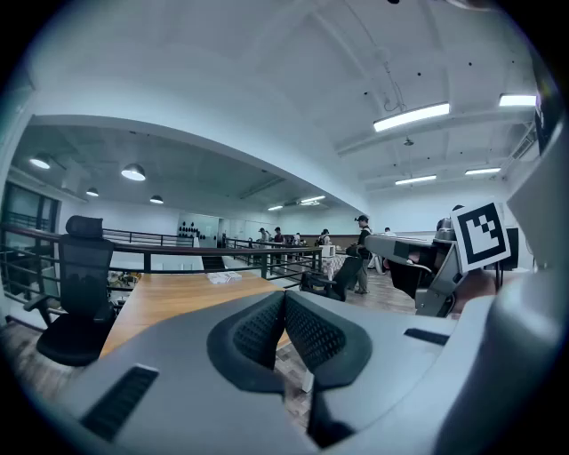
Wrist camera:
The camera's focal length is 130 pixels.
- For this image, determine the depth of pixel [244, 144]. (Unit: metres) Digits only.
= 1.752
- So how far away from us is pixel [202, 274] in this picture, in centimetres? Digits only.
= 114.7
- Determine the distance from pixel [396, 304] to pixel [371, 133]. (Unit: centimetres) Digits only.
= 435.9
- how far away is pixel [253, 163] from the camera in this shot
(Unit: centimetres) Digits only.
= 202.8
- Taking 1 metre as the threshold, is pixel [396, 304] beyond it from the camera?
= Yes.
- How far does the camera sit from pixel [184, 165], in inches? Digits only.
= 171.2
